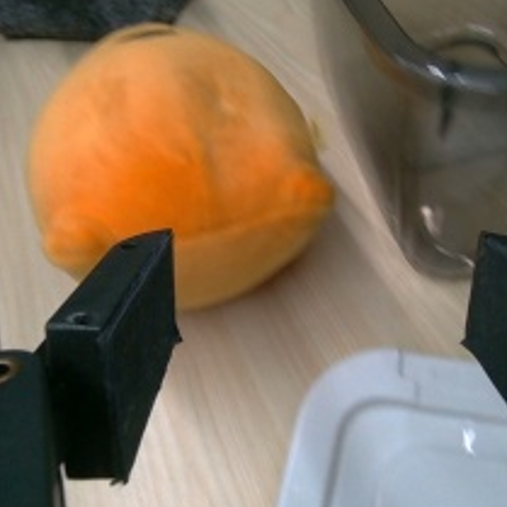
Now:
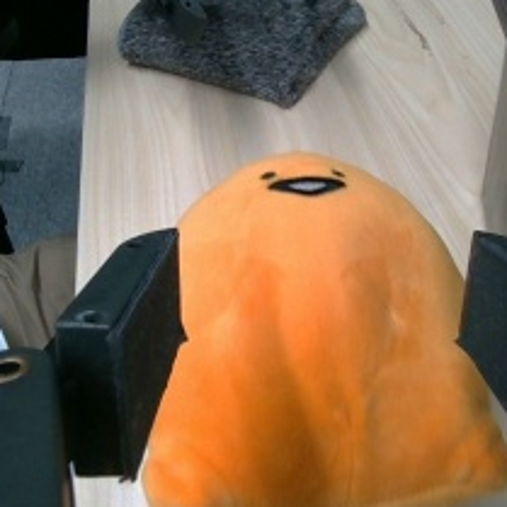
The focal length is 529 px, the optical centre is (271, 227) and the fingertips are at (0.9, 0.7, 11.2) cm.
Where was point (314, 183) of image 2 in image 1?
[153, 34]
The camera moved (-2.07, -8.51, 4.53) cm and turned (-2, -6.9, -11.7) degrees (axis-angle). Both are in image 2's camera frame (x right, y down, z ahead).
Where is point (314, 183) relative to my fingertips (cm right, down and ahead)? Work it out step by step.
Match in image 1: (153, 34)
Lens distortion: small
With the camera's turn undone = (153, 34) rotated by (2, 6.9, 11.7) degrees = (260, 2)
Parallax in y = 2 − 183 = -181 px
Pixels from centre = 2 − 227 = -225 px
Depth = (focal length × move down − pixels from centre × move ahead) ÷ parallax = (529 × (-8.51) − (-225) × 4.53) ÷ (-181) = (-4501.79 − (-1019.25)) ÷ (-181) = -3482.54 ÷ (-181) = 19.2 cm
Right of the camera = (x − centre x) × depth ÷ focal length = (314 − 271) × 19.2 ÷ 529 = 1.6 cm
Down from the camera = (y − centre y) × depth ÷ focal length = (183 − 227) × 19.2 ÷ 529 = -1.6 cm
From the fingertips = (right, down, depth) − fingertips = (1.6, -1.6, 19.2) − (0.9, 0.7, 11.2) = (0.7, -2.3, 8.0) cm
If I closed now, would that point be between the fingertips? no
